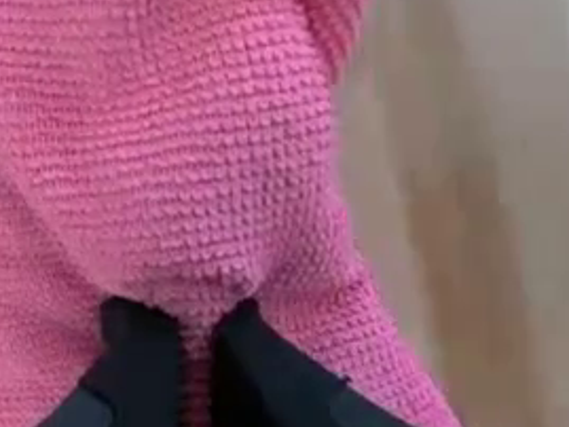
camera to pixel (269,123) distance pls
9.4 centimetres
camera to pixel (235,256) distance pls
9.2 centimetres
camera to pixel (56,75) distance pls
9.2 centimetres
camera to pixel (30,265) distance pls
9.6 centimetres
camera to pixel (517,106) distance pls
18.4 centimetres
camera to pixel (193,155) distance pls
9.0 centimetres
